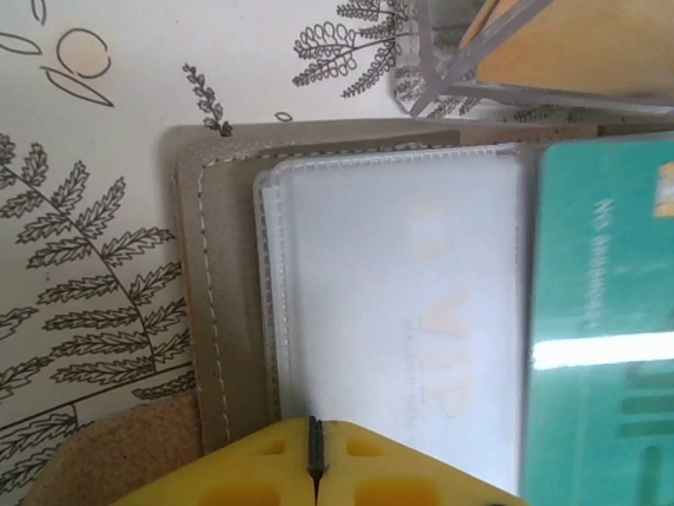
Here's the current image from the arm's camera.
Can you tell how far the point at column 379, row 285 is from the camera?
96mm

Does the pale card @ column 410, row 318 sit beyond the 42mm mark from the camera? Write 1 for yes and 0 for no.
1

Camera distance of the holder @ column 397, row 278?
97mm

